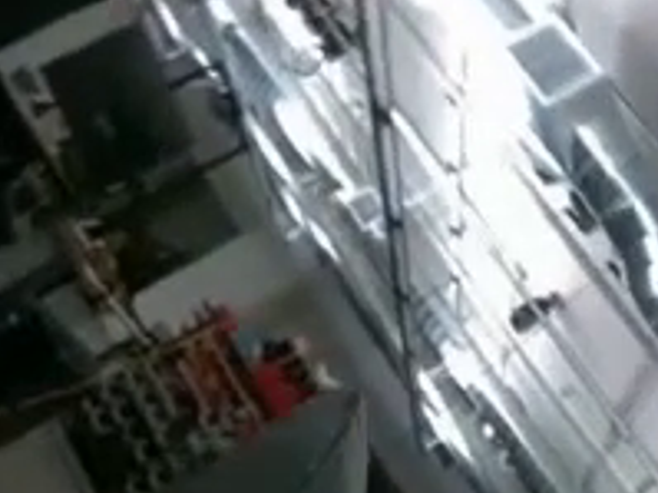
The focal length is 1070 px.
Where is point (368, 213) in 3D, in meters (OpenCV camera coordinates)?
(0.181, -0.141, 4.605)

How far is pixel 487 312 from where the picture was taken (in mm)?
4596

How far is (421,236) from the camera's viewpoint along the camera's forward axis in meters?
4.59

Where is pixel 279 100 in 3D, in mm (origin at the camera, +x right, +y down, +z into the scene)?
(-192, -613, 4617)

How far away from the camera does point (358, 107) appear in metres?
4.59

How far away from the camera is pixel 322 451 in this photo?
0.296 feet

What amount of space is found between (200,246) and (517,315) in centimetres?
134.1

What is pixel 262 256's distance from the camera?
449.6 cm

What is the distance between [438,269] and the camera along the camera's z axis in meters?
4.61

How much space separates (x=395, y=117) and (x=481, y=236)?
62.8 centimetres

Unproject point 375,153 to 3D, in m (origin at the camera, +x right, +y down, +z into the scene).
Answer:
(0.207, -0.389, 4.544)

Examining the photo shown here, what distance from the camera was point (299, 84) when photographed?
4.63 m

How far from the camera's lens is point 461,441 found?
461.6 centimetres

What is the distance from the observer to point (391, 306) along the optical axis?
4616 mm
